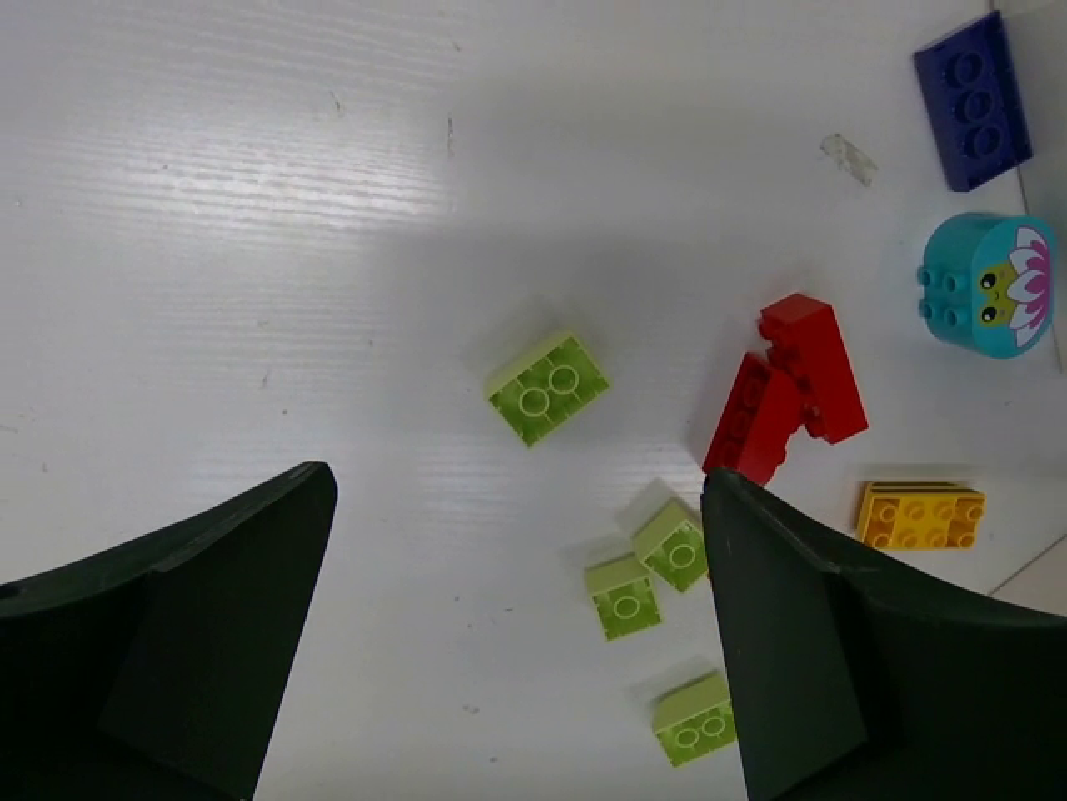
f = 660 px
Prompt: Which way, right or left, should the view swing so the shot moves off the lime green brick seen at [554, 382] and onto the dark blue brick seen at [964, 70]? Return JSON.
Response: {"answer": "right"}

Prompt: To crop the orange-yellow brick seen at [931, 516] out of the photo while keeping the dark blue brick seen at [964, 70], which edge should you trim from: bottom or top? Return JSON.
Response: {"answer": "bottom"}

Prompt: If the image were mistakenly rotated a full 360 degrees, which side of centre would the orange-yellow brick seen at [931, 516] land on, right or left? Return JSON.
Response: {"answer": "right"}

Prompt: If the image is rotated 180 degrees, which side of the dark blue brick seen at [964, 70] does the lime green brick seen at [554, 382] end up on: left or right? Return JSON.
Response: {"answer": "right"}

Prompt: In a vertically flipped version of this photo, is the orange-yellow brick seen at [931, 516] on the right or left? Return JSON.
Response: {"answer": "right"}

